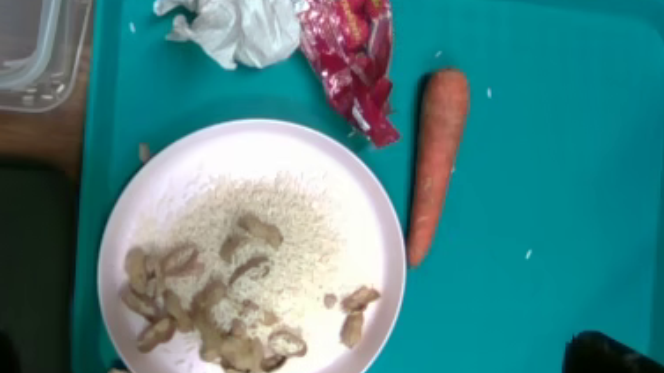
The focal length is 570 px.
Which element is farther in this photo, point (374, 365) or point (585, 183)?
point (585, 183)

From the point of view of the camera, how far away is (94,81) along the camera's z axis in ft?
1.06

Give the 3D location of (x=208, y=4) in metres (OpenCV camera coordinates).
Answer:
(-0.066, -0.097, 0.296)

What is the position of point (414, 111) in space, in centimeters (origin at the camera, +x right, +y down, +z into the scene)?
(5.4, -5.0, 38.3)

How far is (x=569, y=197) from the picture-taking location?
0.41m

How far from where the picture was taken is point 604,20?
16.23 inches

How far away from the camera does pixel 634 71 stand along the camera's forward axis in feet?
1.38

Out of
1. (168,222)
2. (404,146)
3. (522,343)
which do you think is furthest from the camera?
(522,343)

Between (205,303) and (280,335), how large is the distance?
52 millimetres

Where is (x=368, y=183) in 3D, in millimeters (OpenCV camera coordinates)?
(22, -2, 361)

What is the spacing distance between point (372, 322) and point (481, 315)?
81mm

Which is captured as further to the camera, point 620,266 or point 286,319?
point 620,266

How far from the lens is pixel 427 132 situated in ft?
1.21

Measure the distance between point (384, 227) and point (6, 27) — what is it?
26.2 centimetres

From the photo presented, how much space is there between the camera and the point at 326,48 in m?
0.35

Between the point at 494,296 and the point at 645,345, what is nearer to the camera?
the point at 494,296

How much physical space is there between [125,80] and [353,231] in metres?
0.17

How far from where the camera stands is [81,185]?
32.6cm

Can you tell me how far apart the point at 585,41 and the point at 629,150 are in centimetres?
8.5

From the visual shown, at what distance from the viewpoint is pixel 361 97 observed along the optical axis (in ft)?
1.12

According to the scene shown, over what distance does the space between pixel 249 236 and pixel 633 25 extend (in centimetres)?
31.2

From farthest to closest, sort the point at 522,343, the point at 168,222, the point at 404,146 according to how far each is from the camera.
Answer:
the point at 522,343
the point at 404,146
the point at 168,222

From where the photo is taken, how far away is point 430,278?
39.4 centimetres
